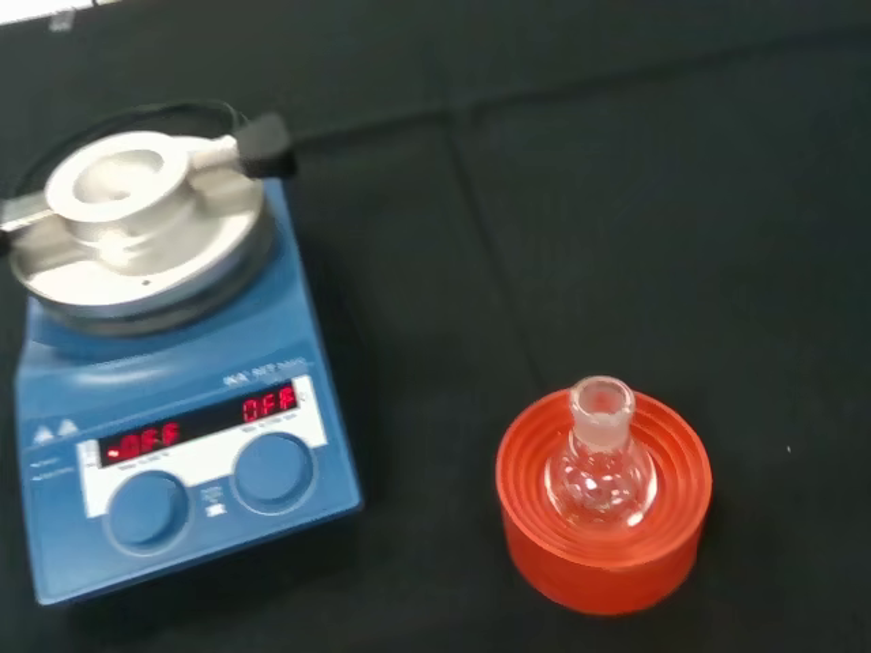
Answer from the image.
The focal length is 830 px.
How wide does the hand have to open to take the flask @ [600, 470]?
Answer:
0.039 m
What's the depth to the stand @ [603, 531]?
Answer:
0.371 m
